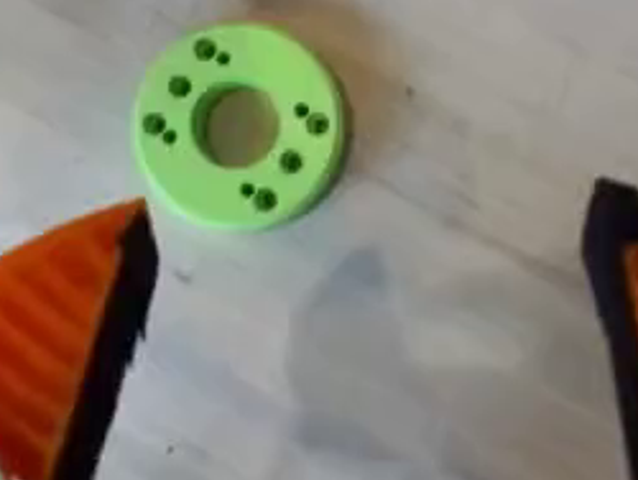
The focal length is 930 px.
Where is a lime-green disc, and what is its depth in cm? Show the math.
Location: (230, 57)
Edge pixels: (133, 127), (345, 127)
Size in pixels = 345 − 133 = 212 px
Actual size ≈ 9.3 cm
Depth = focal length × actual size / size in pixels = 930 × 9.3 / 212 = 40.8 cm
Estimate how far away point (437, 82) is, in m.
0.412
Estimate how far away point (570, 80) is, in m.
0.404
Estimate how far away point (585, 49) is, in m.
0.404
